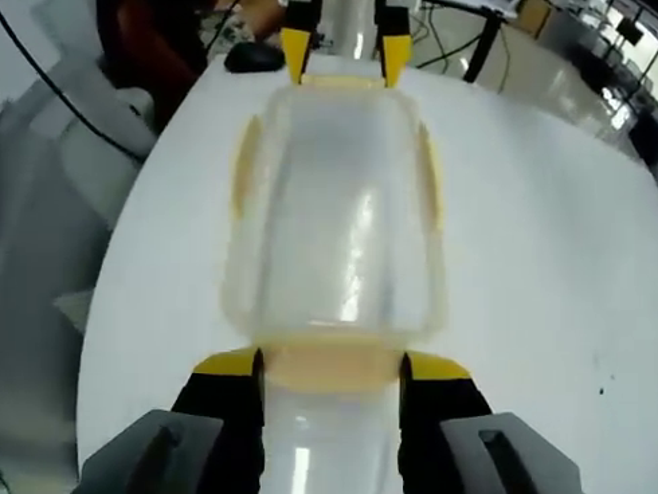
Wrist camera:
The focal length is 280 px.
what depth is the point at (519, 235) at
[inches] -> The point at (519, 235) sits about 10.6 in away.
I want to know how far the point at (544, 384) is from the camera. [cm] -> It's 20.3 cm away.
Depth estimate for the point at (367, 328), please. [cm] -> I'd say 22.2 cm.
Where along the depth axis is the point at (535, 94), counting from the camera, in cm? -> It's 177.9 cm away.
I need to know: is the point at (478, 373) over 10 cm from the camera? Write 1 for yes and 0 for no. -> 1
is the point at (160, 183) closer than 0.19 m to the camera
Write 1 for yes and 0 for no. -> 0
